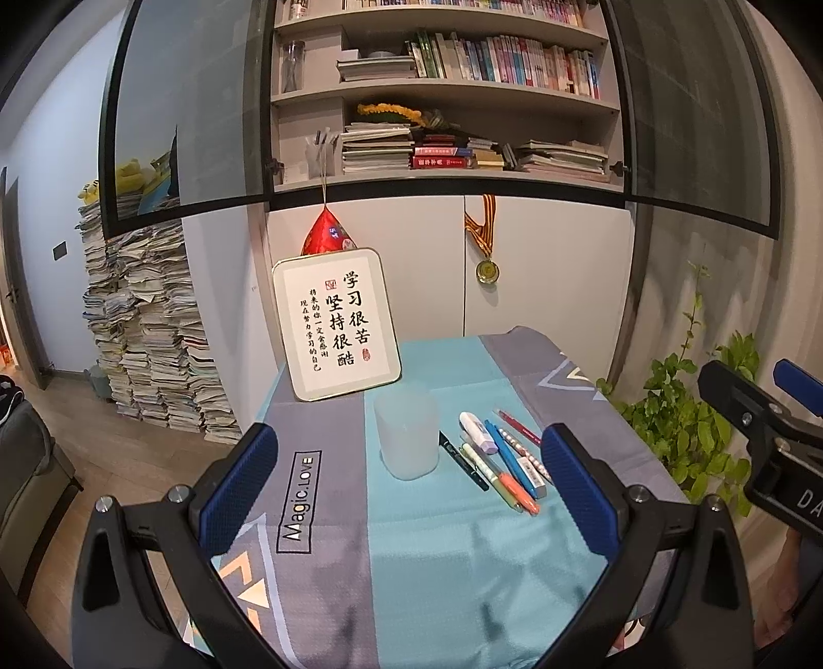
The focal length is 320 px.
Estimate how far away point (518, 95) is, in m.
0.660
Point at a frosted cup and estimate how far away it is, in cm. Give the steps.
Pixel: (407, 437)
Edge pixels: (379, 438), (439, 424)
Apparent span = √((439 − 379)² + (438 − 424)²) = 62 px
Real span ≈ 6.8 cm
Distance = focal length × real span / apparent span = 320 × 6.8 / 62 = 35.1 cm
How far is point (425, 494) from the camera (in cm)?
33.5
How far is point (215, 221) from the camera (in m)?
0.660
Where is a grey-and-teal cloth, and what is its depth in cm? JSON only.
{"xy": [318, 437], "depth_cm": 42.6}
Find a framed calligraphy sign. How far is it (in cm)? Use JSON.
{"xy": [337, 321], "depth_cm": 51.7}
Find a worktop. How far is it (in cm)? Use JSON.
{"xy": [437, 566], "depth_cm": 24.7}
